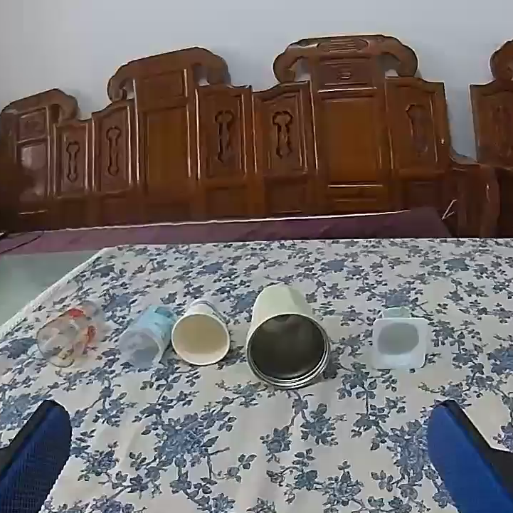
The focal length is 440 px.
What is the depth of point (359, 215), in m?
1.43
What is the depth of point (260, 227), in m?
1.45
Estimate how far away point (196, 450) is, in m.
0.40
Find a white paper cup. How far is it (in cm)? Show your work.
Location: (201, 339)
Endpoints: (180, 317), (226, 354)
Size in pixels = √((226 − 180)² + (354 − 317)²) = 59 px
Real size ≈ 7.3 cm
Distance from the camera = focal length × real size / size in pixels = 440 × 7.3 / 59 = 54.4 cm
